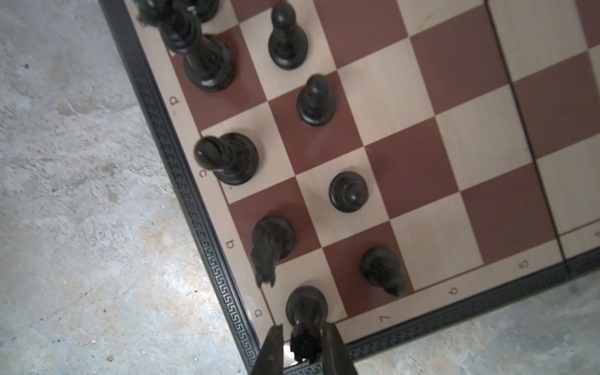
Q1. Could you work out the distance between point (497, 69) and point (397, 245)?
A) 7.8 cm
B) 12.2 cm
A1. A

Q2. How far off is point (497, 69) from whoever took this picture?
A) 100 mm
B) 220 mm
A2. A

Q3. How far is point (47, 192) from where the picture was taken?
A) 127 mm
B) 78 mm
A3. A

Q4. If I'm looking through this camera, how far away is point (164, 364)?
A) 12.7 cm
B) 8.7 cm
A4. A

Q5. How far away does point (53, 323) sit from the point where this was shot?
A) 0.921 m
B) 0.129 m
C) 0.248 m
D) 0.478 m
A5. B

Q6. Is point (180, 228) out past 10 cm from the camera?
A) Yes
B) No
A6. A

